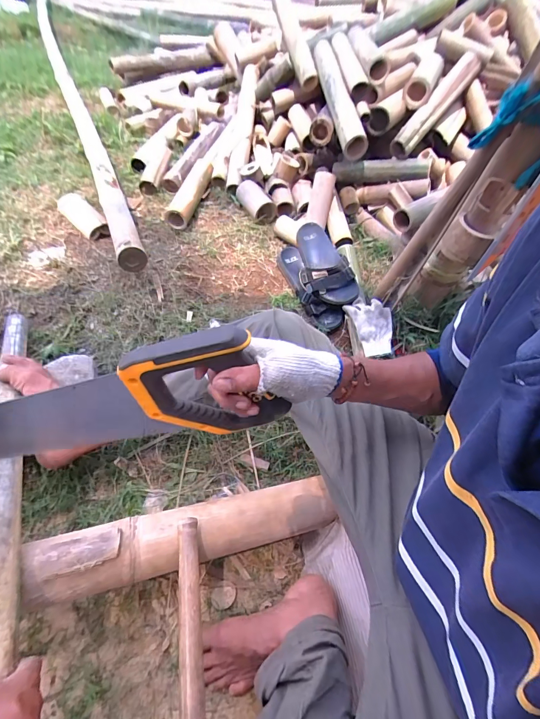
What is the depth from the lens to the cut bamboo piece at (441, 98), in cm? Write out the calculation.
Edge pixels: (477, 56), (392, 155)
True span across the line of sight ≈ 39.7 cm
Apparent span = √((477 - 392)² + (155 - 56)²) = 130 px
Focal length ≈ 340 px
Distance = focal length × true span / apparent span = 340 × 39.7 / 130 = 103.8 cm
